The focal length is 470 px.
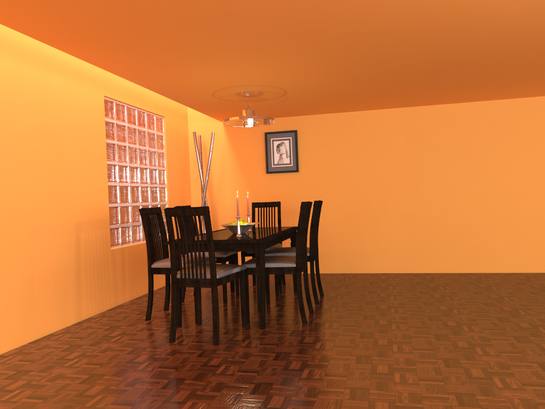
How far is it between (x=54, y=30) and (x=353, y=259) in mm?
3612

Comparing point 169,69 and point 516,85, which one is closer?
point 169,69

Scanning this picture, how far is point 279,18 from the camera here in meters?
2.32

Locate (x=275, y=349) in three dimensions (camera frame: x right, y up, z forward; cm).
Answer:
(2, -80, 259)

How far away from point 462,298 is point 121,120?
10.4 feet

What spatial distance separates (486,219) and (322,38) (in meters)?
2.98

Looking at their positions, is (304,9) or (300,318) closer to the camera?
(304,9)

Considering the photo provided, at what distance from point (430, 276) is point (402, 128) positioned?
5.03 ft

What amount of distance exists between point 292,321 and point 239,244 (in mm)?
647

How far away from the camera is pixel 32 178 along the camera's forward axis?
9.84 feet

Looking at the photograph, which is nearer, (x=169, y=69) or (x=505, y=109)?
(x=169, y=69)

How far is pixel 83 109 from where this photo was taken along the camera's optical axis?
11.6 feet

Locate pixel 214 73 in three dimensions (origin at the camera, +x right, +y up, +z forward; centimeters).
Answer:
(-40, 91, 329)

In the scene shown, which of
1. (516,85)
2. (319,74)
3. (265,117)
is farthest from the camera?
(516,85)

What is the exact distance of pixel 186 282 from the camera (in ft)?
9.18

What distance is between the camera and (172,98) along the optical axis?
13.1ft

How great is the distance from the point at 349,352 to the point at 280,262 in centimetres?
83

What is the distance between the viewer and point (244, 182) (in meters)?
5.29

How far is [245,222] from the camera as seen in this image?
354cm

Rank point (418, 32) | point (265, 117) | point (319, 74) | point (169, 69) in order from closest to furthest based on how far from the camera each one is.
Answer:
1. point (418, 32)
2. point (169, 69)
3. point (319, 74)
4. point (265, 117)

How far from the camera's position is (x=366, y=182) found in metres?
4.98

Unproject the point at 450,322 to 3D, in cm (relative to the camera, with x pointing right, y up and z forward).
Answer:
(112, -75, 298)

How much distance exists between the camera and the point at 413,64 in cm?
325
